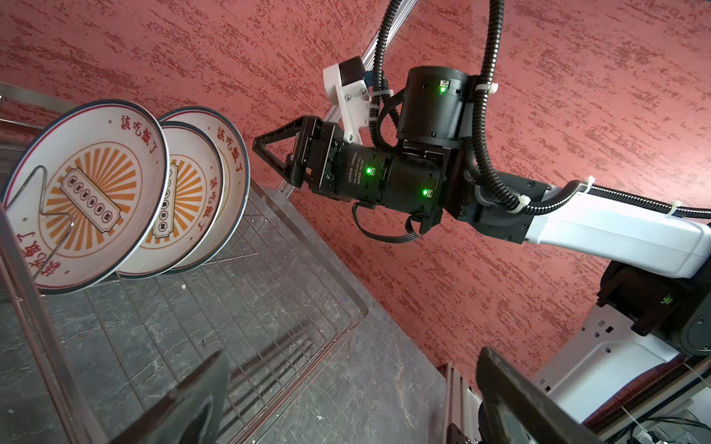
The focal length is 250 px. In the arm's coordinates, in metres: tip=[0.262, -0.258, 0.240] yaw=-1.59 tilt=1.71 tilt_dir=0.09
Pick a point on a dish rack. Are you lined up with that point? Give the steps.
Dish rack: pixel (100, 347)
Spot straight below the gripper: below the picture
Offset right in the picture: about -0.129 m
Offset up in the picture: about 0.123 m
Picture right, in the arm's axes = (cos(yaw), sin(yaw)) = (cos(-1.59), sin(-1.59)) = (-0.019, -1.000)
Picture up, in the arm's axes = (-sin(yaw), cos(yaw)) = (1.000, -0.019)
Move = offset right * picture right + offset up * picture up = -0.129 * (-0.019, -1.000) + 0.123 * (1.000, -0.019) = (0.125, 0.127) m
Goal = tip + move = (0.262, -0.258) + (0.125, 0.127) = (0.387, -0.131) m
Length of the move = sqrt(0.125^2 + 0.127^2) = 0.178 m
Lined up (within 0.02 m)? 0.178 >= 0.02, so no
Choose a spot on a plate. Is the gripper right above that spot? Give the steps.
Plate: pixel (100, 150)
Spot straight below the gripper: below the picture
Offset right in the picture: about -0.246 m
Offset up in the picture: about 0.193 m
Picture right, in the arm's axes = (cos(yaw), sin(yaw)) = (cos(-1.59), sin(-1.59)) = (-0.019, -1.000)
Picture up, in the arm's axes = (-sin(yaw), cos(yaw)) = (1.000, -0.019)
Move = offset right * picture right + offset up * picture up = -0.246 * (-0.019, -1.000) + 0.193 * (1.000, -0.019) = (0.198, 0.242) m
Goal = tip + move = (0.262, -0.258) + (0.198, 0.242) = (0.460, -0.016) m
Length of the move = sqrt(0.198^2 + 0.242^2) = 0.313 m
Lined up (within 0.02 m)? 0.313 >= 0.02, so no
